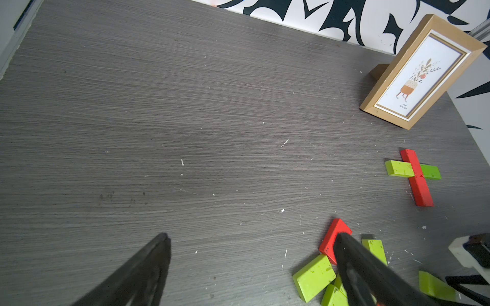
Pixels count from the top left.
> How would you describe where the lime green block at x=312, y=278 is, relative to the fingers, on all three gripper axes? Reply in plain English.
8.9 cm right, 17.8 cm down and 7.5 cm forward in the hand's frame.
